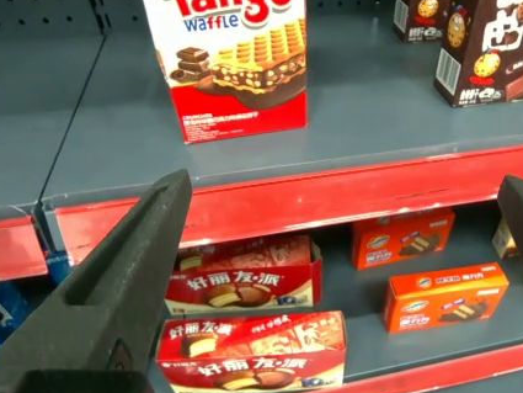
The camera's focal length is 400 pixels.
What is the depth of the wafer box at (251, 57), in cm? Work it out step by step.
Actual size ≈ 10.5 cm
Opposite edges: (159, 59), (307, 57)
Size in the image = √((307 − 159)² + (59 − 57)²) = 148 px
Depth = focal length × actual size ÷ size in the image = 400 × 10.5 ÷ 148 = 28.4 cm
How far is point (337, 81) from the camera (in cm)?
37.8
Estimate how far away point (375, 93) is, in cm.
36.1
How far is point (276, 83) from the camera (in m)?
0.30
